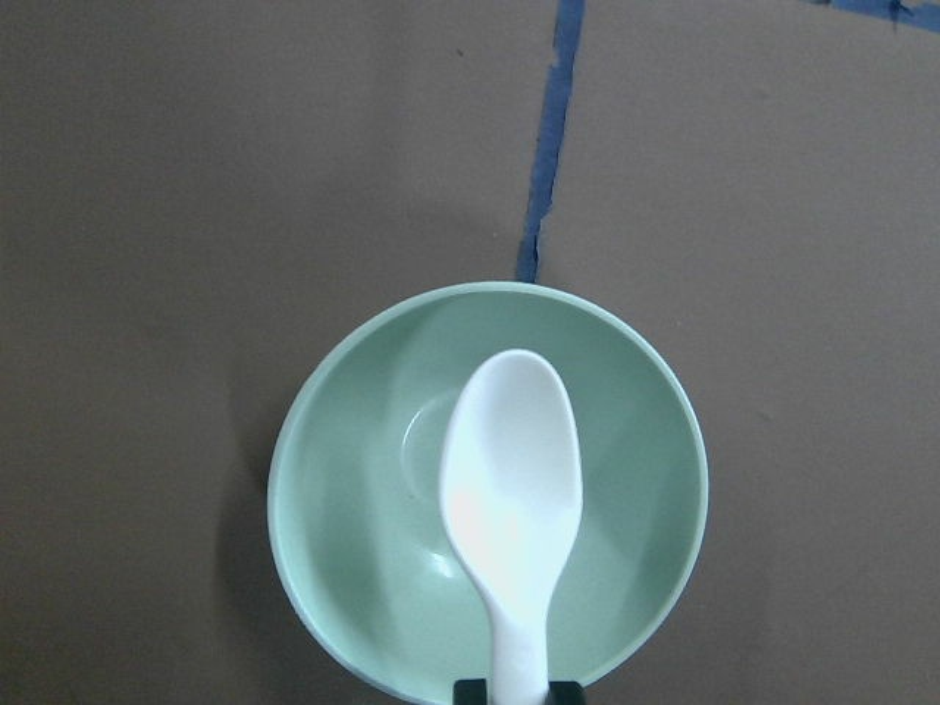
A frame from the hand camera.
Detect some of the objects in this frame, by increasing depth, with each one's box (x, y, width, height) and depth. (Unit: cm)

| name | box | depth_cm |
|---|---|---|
| light green bowl | [269, 282, 439, 422] | 23.6 |
| blue tape | [516, 0, 69, 283] | 25.1 |

